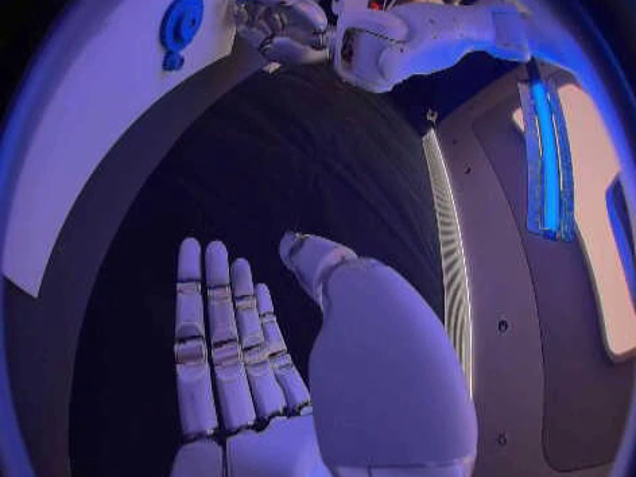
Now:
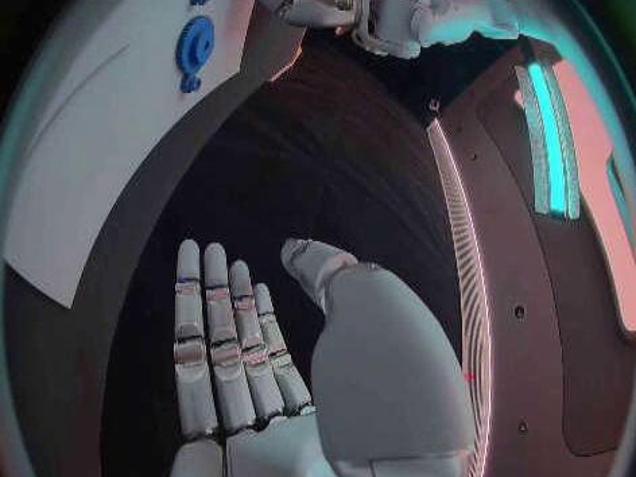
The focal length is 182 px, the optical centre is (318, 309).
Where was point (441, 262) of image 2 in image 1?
[427, 271]
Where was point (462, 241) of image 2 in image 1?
[450, 253]
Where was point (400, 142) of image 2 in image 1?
[395, 148]
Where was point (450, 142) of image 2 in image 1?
[445, 153]
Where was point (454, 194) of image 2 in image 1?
[445, 206]
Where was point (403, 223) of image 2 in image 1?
[392, 229]
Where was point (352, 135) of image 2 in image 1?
[347, 135]
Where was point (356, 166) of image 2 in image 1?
[348, 167]
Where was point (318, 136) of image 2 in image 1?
[312, 133]
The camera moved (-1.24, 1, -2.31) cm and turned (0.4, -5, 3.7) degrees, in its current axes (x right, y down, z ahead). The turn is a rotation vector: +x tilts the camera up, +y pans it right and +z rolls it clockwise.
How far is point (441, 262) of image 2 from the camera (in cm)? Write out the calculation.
Match in image 1: (427, 271)
Lens distortion: too large to triangulate
Depth ≈ 111.1 cm
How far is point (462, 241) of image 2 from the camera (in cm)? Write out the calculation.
Match in image 1: (450, 253)
Lens distortion: too large to triangulate
Depth ≈ 123.1 cm
